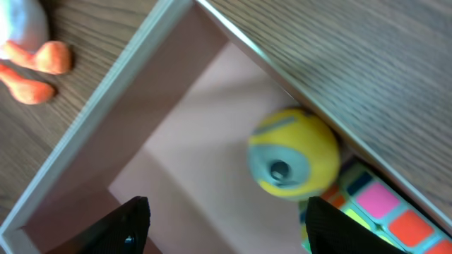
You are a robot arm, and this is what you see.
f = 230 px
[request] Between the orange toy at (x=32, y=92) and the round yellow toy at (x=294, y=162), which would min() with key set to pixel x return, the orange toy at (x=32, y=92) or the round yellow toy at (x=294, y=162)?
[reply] the orange toy
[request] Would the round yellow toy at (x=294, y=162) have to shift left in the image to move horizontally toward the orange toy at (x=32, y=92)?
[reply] yes
